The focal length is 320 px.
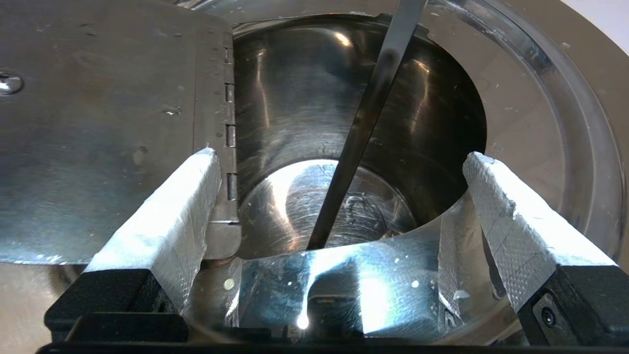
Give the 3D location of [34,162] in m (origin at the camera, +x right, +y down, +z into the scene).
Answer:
(-0.104, -0.007, 0.117)

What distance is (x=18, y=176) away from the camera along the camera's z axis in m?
0.116

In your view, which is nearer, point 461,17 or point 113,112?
point 113,112

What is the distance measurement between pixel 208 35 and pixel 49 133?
0.284 ft

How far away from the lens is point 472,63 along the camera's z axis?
17.1 centimetres

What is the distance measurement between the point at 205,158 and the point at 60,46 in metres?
0.114

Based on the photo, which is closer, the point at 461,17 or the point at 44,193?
the point at 44,193

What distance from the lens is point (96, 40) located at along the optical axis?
0.479 ft

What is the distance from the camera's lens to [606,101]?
5.52 inches

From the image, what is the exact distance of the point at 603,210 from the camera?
11.7 centimetres

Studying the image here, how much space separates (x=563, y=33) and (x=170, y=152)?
0.195 meters

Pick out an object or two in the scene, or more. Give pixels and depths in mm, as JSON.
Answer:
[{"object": "lid", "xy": [98, 123], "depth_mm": 130}]

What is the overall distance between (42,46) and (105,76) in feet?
0.099

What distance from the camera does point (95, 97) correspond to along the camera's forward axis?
135 millimetres

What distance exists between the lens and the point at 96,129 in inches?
5.06

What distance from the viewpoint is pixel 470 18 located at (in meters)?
0.172

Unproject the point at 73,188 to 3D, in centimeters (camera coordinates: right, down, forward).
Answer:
(-9.0, 0.2, 11.8)
